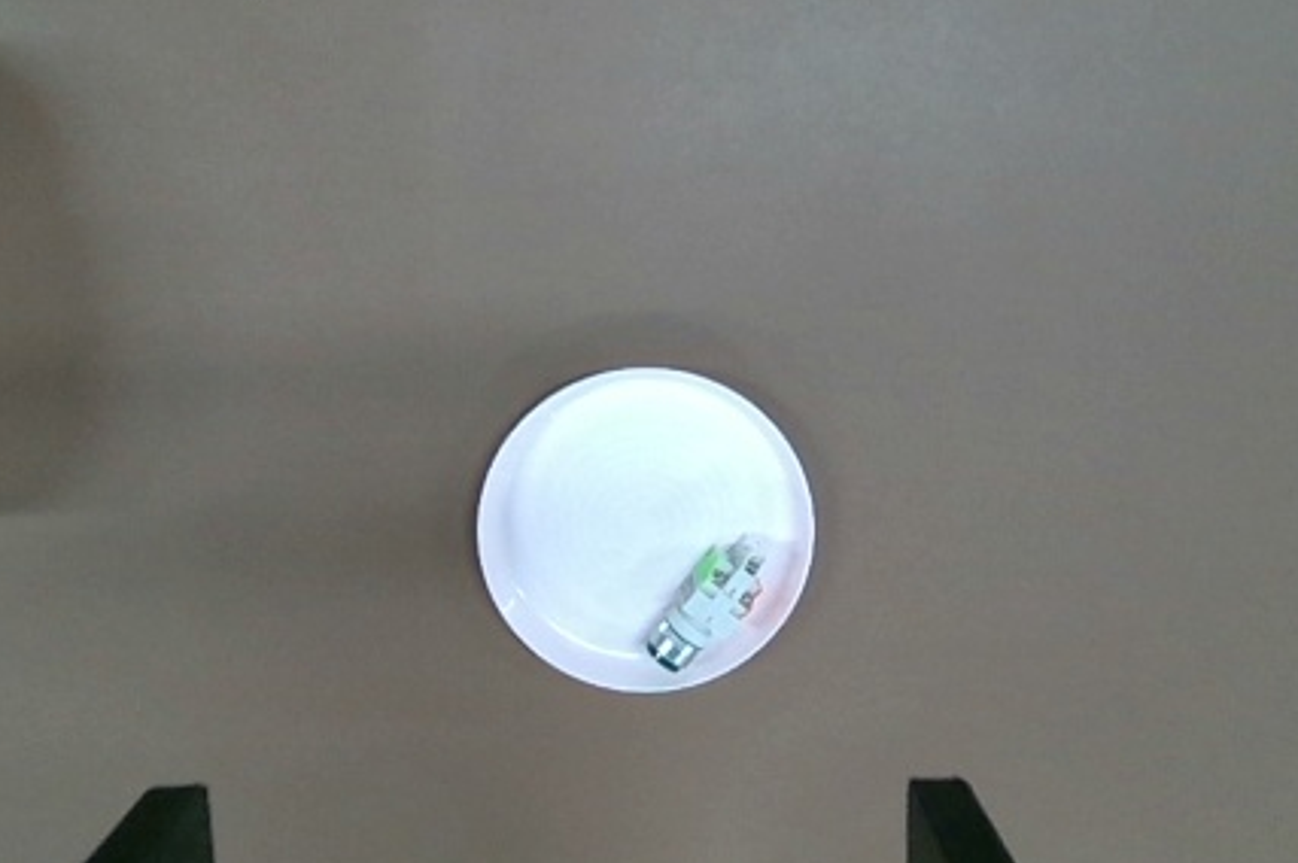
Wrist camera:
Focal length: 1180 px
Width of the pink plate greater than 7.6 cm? Yes
